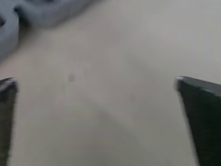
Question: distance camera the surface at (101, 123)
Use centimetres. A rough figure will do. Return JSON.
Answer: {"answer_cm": 16}

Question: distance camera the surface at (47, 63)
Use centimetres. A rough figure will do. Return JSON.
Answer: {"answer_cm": 18}

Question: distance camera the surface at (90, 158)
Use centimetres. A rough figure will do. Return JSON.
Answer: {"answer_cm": 15}

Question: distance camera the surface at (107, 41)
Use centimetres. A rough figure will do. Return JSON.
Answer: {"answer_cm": 20}

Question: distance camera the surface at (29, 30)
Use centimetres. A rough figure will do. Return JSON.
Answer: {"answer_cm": 20}

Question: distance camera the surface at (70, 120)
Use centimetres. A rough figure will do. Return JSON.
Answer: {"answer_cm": 16}

